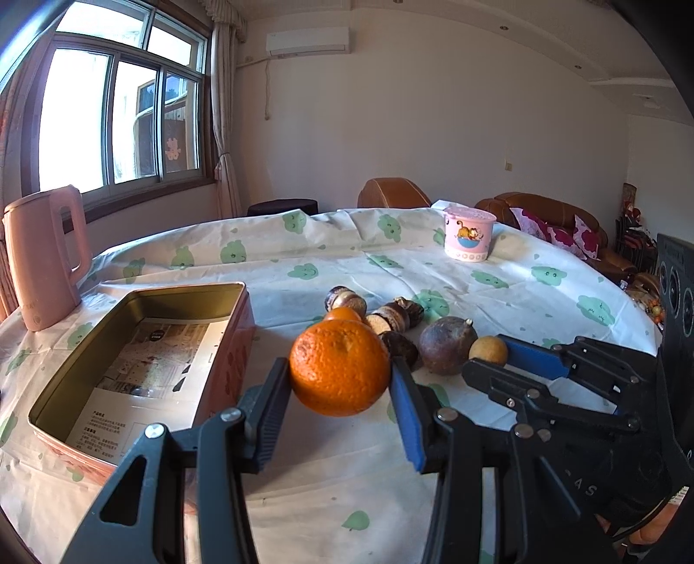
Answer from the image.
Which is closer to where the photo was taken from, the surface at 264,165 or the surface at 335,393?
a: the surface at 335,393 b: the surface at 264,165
a
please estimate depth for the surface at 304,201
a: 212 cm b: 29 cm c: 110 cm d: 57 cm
a
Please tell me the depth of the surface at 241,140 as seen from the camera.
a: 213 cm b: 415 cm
a
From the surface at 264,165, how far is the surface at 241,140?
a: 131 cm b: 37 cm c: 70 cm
b
